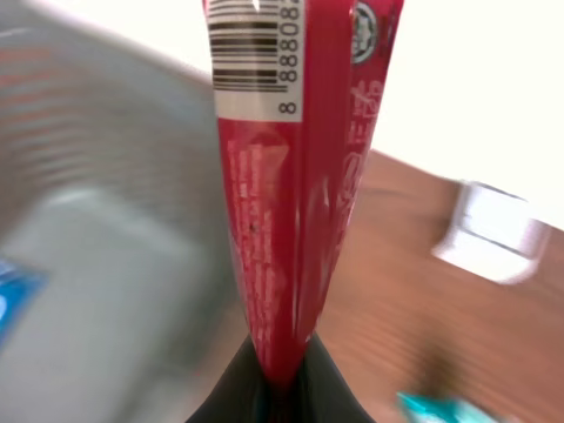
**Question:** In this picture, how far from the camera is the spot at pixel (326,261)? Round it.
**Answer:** I'd say 7 cm.

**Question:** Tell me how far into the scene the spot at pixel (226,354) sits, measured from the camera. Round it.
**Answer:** Roughly 49 cm from the viewpoint.

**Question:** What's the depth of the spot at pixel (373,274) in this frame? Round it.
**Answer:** Maybe 58 cm.

